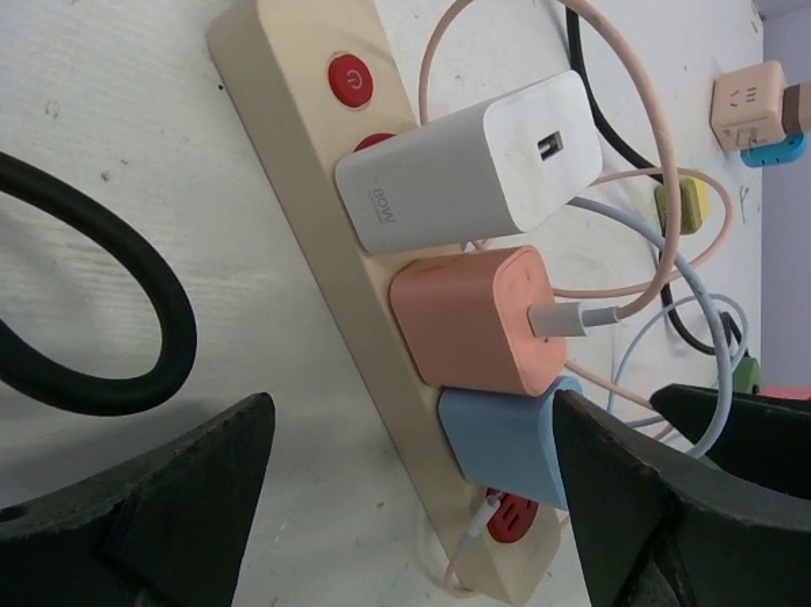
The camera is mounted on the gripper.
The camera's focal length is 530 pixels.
- In a Cartesian frame with y pointing up over the image, would subtracting the y of the white charger from the y of the power strip give a positive or negative number?
A. positive
B. negative
- A. positive
- If the picture were reflected across its vertical centre line, is the power strip then to the left or right of the white charger?
A. left
B. right
- B. right
- To decrease the gap between the power strip and the white charger by moving only the power strip, do I sweep it left or right in the image?
A. left
B. right
- B. right
